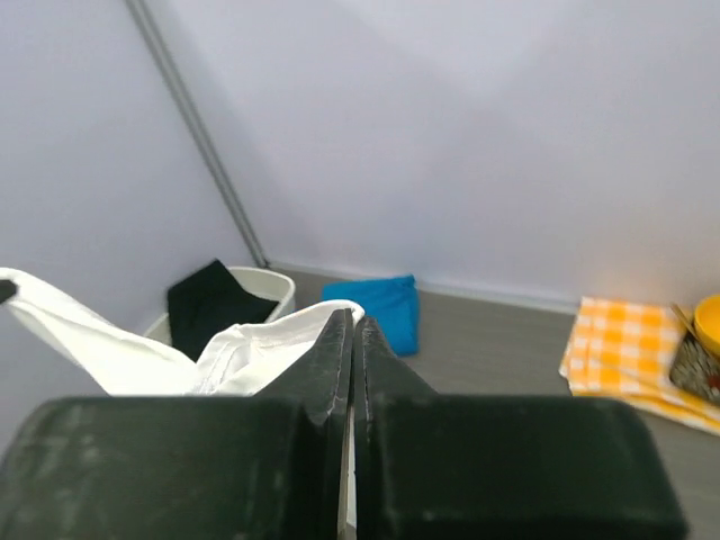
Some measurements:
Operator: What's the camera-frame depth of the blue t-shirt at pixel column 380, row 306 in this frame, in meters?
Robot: 0.895 m.
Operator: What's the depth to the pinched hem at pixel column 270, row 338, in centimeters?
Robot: It's 22.7 cm away.
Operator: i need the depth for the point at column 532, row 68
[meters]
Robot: That's 0.605 m.
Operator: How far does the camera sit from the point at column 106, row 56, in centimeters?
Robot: I'd say 80.6 cm.
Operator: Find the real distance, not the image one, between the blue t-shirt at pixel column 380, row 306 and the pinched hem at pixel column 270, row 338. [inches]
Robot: approx 26.6 in
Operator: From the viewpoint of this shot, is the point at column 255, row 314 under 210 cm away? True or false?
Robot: true
